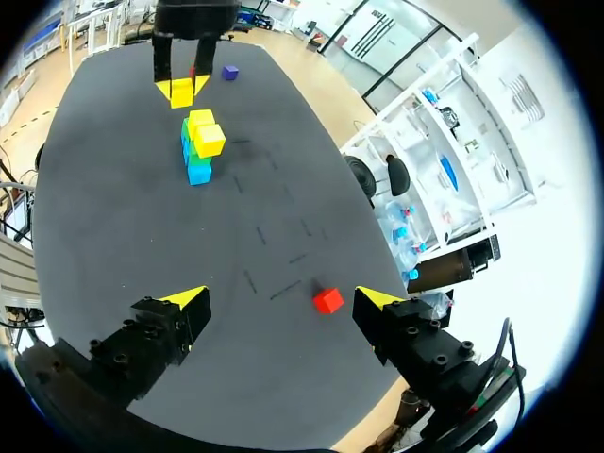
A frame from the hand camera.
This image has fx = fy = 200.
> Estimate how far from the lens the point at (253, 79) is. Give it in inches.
17.3 in
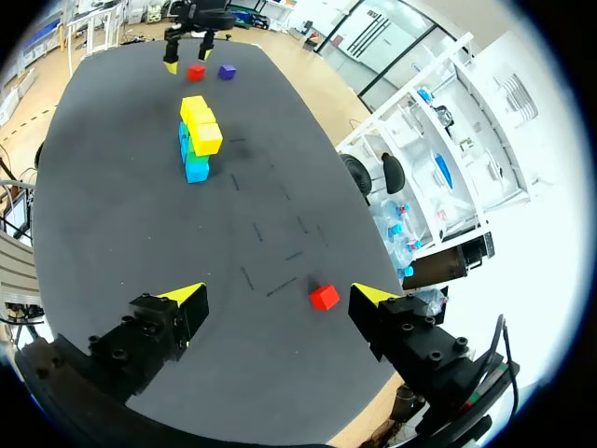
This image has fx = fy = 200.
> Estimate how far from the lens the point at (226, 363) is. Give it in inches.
8.0 in
